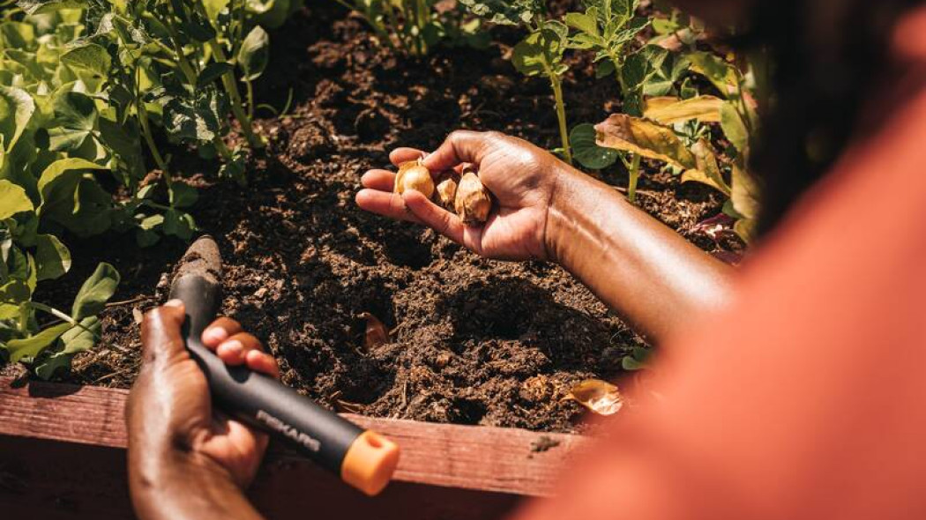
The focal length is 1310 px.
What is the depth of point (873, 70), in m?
0.56
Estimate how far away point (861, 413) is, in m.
0.52
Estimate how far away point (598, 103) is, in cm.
106.5
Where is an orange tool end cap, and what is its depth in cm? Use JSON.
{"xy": [369, 463], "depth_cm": 74.2}
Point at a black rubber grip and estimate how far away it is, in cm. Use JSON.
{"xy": [259, 387], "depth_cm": 78.0}
